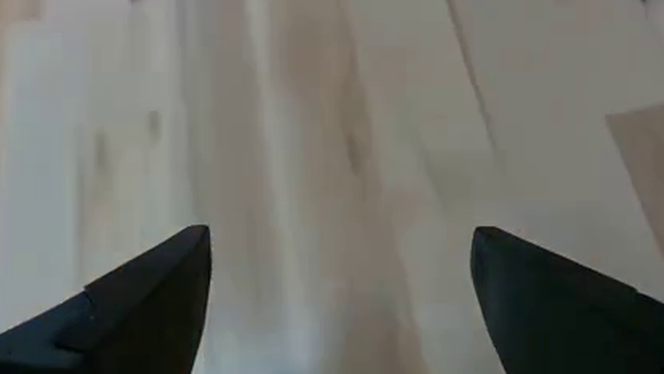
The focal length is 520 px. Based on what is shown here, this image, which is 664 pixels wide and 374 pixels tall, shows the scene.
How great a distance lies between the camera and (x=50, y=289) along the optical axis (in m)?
0.209

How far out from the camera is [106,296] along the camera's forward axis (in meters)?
0.070

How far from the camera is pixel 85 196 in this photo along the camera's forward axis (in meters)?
0.221

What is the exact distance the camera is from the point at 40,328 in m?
0.061

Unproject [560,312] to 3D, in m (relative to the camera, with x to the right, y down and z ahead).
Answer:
(0.034, 0.019, 0.081)

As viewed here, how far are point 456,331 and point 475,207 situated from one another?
4.6 centimetres

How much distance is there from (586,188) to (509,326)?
121mm

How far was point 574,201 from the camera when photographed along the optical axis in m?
0.196

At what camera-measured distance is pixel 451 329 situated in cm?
18.7

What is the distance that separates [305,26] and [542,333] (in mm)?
184

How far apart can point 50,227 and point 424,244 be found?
158 millimetres

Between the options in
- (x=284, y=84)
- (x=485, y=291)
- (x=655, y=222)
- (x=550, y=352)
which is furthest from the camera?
(x=284, y=84)

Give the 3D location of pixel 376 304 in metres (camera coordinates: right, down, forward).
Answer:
(0.016, 0.042, 0.193)

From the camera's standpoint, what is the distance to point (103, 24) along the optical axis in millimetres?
250

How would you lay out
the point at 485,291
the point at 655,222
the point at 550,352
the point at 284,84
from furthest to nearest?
the point at 284,84
the point at 655,222
the point at 485,291
the point at 550,352

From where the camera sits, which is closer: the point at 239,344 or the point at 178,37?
the point at 239,344

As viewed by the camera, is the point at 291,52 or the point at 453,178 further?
the point at 291,52

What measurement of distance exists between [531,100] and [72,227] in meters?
0.198

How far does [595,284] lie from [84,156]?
21.3 cm

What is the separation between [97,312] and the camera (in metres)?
0.066

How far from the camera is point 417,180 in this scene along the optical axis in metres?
0.206

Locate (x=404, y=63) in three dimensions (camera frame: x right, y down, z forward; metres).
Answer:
(0.031, -0.053, 0.223)

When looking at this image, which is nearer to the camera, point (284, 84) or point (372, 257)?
point (372, 257)
